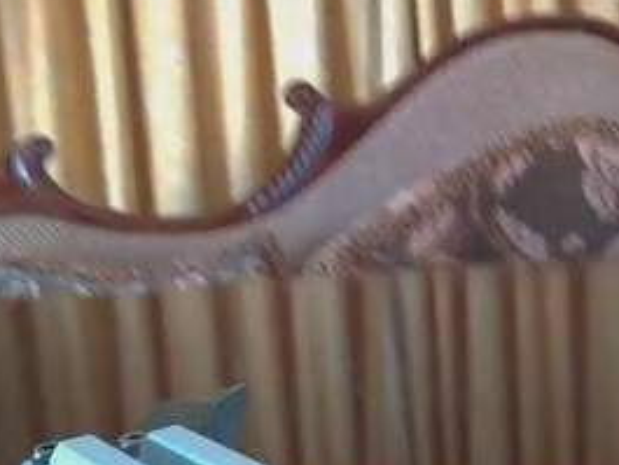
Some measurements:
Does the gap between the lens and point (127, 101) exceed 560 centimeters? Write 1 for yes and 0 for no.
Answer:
0
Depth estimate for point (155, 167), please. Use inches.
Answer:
About 98.5 inches from the camera.
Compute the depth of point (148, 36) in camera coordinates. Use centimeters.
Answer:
243.8 centimeters.
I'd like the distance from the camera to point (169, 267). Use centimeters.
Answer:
179.7 centimeters, roughly.
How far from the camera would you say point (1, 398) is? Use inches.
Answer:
20.9 inches, roughly.
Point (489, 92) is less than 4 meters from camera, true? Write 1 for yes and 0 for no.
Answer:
1
